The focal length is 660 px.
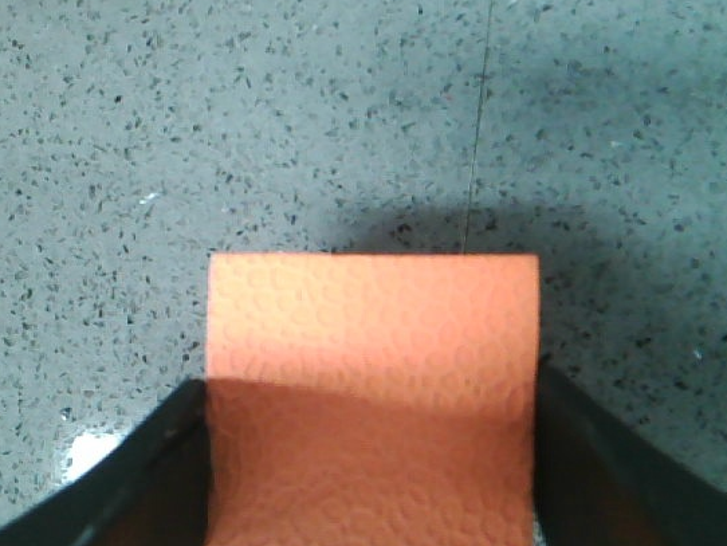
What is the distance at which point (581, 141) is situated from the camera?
0.189 meters

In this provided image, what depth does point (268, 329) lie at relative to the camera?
0.396ft

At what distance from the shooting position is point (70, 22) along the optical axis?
20.5 centimetres

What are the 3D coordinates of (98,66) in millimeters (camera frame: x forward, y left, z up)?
(203, 82, 64)

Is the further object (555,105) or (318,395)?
(555,105)

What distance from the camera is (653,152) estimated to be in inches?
7.35

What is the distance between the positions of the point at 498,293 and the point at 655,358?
0.088 metres

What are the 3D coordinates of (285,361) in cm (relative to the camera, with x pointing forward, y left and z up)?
(12.0, 1.4, -1.6)

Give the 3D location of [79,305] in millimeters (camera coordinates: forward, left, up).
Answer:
(197, 84, -9)

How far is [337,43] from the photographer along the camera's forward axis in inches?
7.76

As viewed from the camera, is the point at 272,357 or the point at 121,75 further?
the point at 121,75

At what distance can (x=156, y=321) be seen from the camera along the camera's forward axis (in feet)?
0.640

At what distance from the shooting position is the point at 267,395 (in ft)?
0.390

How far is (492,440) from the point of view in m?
0.114

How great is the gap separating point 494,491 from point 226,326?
55 mm

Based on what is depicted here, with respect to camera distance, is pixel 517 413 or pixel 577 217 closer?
pixel 517 413

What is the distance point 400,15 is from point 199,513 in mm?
152

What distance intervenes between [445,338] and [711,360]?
10.3cm

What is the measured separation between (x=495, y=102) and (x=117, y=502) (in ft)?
0.500

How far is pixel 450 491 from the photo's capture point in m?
0.114
